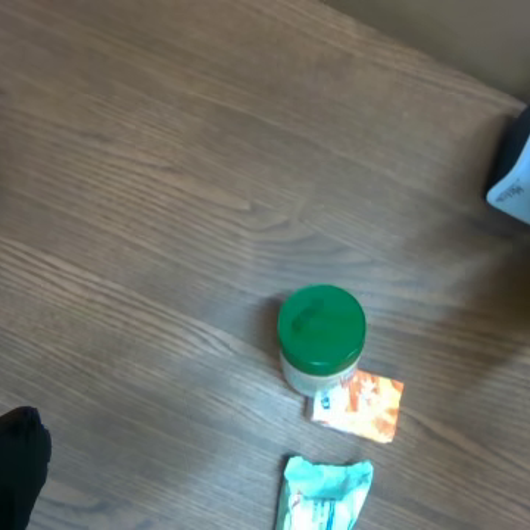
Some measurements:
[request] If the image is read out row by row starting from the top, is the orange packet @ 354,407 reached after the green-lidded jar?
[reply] Yes.
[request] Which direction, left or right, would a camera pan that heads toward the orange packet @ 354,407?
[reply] Right.
